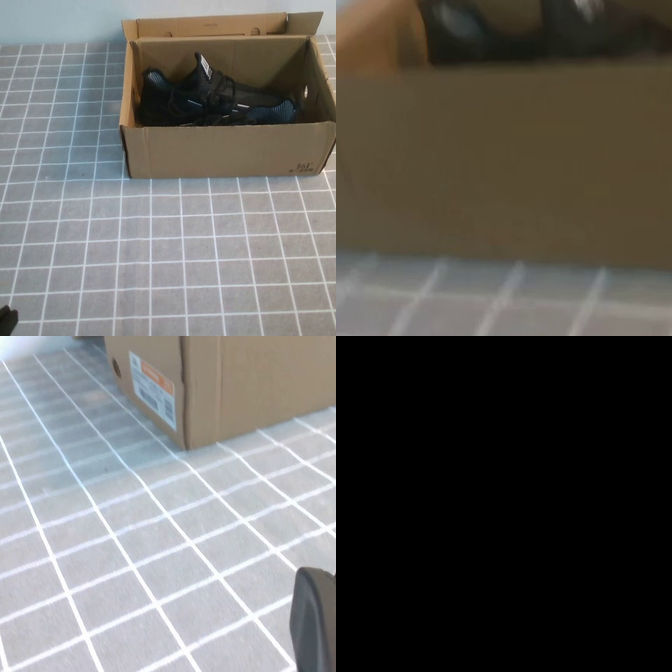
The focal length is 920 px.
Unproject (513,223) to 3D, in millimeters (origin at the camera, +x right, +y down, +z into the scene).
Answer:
(5, 30, 495)

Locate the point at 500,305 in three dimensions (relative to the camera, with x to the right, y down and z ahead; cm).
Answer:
(-0.2, 7.2, 47.8)

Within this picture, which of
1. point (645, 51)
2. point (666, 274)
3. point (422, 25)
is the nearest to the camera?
point (666, 274)

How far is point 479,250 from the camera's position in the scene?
0.516 metres

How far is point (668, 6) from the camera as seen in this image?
0.608 metres

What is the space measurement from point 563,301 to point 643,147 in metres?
0.092

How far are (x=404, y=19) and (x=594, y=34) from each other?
0.442 feet

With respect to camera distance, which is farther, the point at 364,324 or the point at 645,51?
the point at 645,51

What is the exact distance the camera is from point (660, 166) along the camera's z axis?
1.441 ft

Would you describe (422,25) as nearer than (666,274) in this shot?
No

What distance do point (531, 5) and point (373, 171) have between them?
0.199 m

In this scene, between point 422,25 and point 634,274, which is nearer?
point 634,274

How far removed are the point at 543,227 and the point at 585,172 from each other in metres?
0.047

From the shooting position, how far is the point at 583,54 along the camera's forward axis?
0.564 metres

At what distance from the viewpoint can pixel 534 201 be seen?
1.579 ft

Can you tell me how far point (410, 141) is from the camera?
49.0 cm

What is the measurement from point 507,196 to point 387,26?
176mm

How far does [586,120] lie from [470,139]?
0.066m

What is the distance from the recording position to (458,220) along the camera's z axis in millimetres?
509

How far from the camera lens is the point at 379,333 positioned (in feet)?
1.572

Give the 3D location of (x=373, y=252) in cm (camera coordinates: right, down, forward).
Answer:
(-7.8, 5.1, 55.0)

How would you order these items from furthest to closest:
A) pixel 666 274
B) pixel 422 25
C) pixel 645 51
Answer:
1. pixel 422 25
2. pixel 645 51
3. pixel 666 274

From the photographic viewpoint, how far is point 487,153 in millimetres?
475
